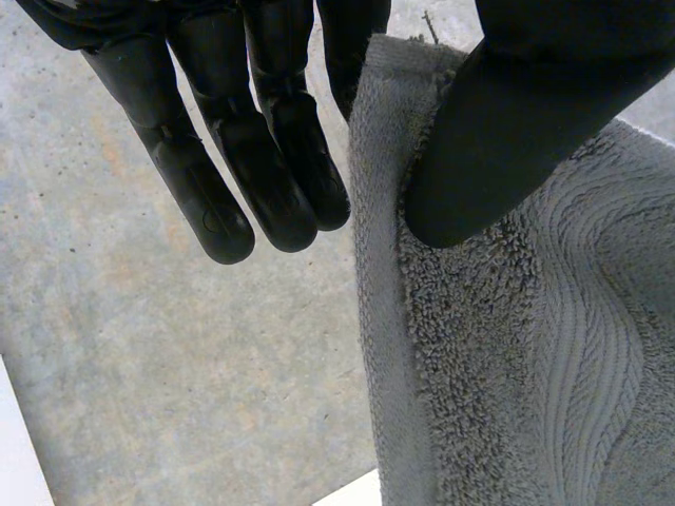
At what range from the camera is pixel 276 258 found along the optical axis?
2.084ft

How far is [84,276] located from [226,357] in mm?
230

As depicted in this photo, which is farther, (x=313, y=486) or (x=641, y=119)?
(x=641, y=119)

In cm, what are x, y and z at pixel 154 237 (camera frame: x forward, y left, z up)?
(60.8, 27.1, 2.8)

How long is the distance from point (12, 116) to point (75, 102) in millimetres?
87

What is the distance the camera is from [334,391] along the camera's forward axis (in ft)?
2.023

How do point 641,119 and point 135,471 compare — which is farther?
point 641,119

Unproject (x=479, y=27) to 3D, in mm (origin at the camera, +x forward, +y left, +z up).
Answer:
(774, -265, 431)

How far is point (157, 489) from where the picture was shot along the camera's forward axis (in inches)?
21.78

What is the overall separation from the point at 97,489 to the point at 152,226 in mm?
362

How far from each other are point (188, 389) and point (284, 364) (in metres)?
0.138

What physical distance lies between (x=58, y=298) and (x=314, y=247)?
1.209 ft

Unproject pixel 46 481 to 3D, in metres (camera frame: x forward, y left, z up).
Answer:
(0.533, 0.379, -0.292)

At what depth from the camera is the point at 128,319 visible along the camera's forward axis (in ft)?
1.913

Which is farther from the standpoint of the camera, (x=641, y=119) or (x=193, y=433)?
(x=641, y=119)

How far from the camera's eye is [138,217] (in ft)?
1.999

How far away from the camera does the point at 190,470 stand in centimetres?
56.4

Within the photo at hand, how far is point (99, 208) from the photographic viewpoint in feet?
1.974

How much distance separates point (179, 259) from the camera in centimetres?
60.9

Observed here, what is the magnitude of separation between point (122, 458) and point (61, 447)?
7.9cm

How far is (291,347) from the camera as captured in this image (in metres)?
0.617
